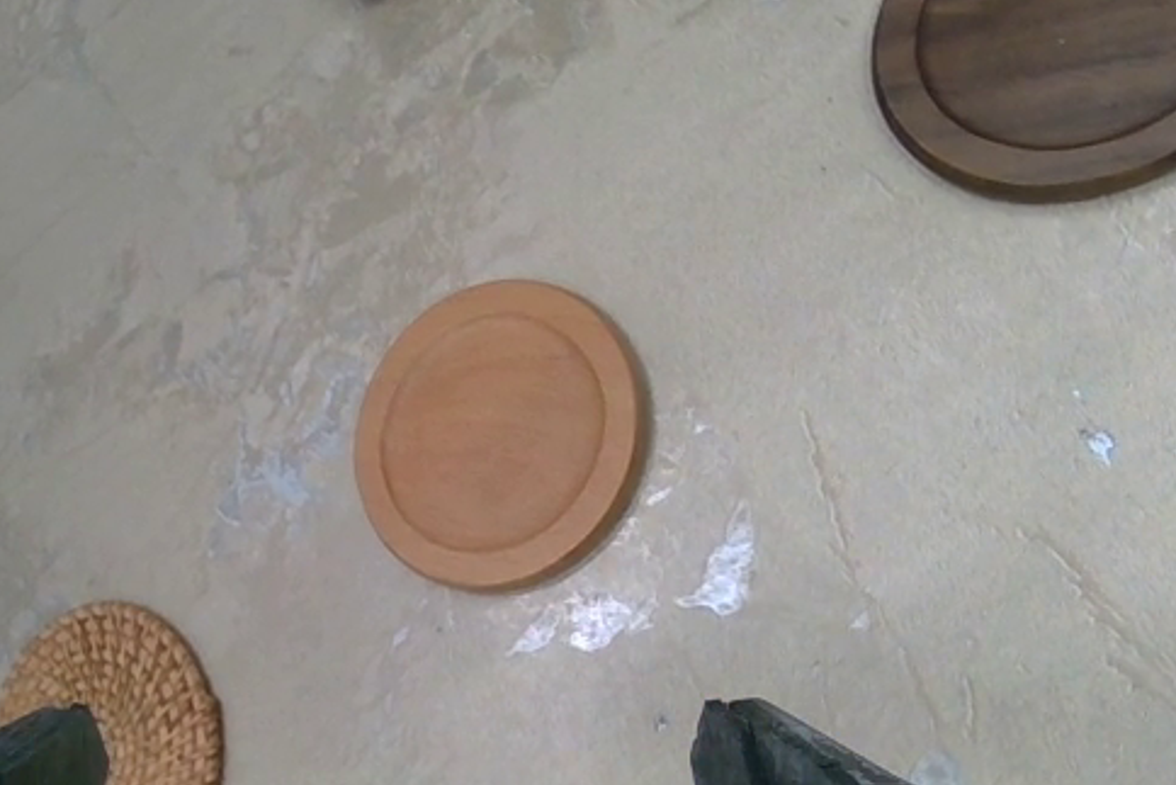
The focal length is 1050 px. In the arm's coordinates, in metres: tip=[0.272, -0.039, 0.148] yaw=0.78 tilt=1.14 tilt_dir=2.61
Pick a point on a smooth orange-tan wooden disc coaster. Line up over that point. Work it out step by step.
Smooth orange-tan wooden disc coaster: at (499, 431)
Spot straight below the gripper: (686, 757)
Offset right in the picture ≈ -0.046 m
Offset up in the picture ≈ 0.091 m
Picture right, in the arm's axes = (cos(yaw), sin(yaw)) = (cos(0.78), sin(0.78)) = (0.711, 0.703)
Picture up, in the arm's axes = (-sin(yaw), cos(yaw)) = (-0.703, 0.711)
Move = offset right × picture right + offset up × picture up = -0.046 × (0.711, 0.703) + 0.091 × (-0.703, 0.711) = (-0.097, 0.032) m
New position = tip + move = (0.272, -0.039) + (-0.097, 0.032) = (0.175, -0.007) m
Length of the move = √((-0.097)² + 0.032²) = 0.102 m
Lined up already (within 0.02 m)? 0.102 ≥ 0.02, so no
